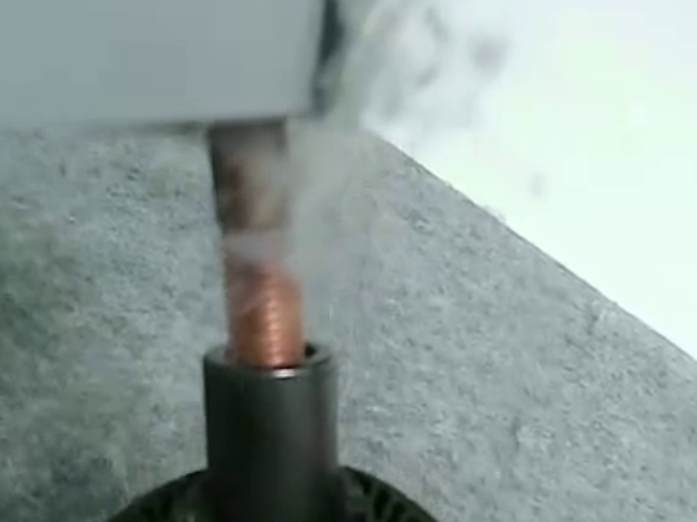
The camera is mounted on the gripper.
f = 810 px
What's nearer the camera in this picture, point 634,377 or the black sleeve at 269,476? The black sleeve at 269,476
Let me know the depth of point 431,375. Approx. 33.5 cm
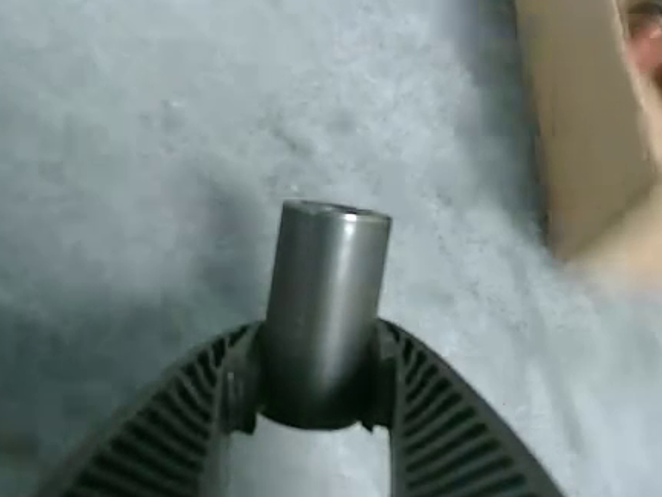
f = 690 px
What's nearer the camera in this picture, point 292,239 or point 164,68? Point 292,239
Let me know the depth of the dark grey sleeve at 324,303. Approx. 11.5 cm
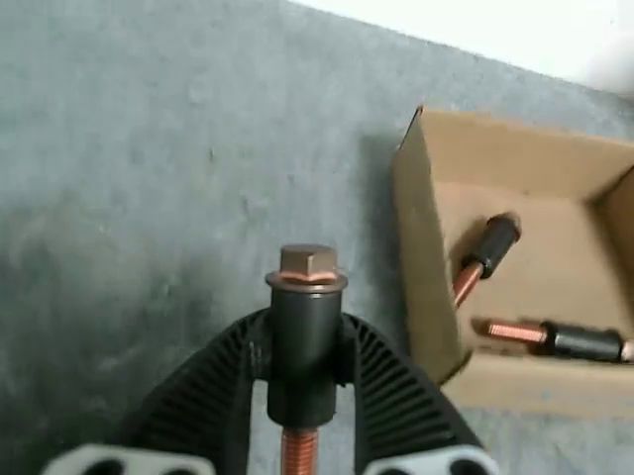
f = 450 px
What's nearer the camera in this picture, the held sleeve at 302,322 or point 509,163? The held sleeve at 302,322
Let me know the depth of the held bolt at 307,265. Approx. 11.2 cm
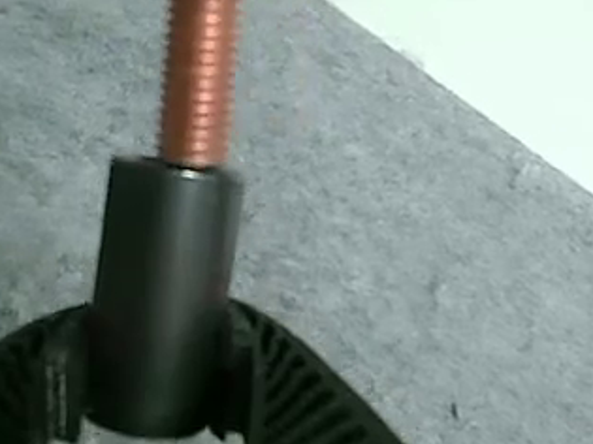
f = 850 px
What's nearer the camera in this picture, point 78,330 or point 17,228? Point 78,330
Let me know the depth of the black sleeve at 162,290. Approx. 11.4 cm
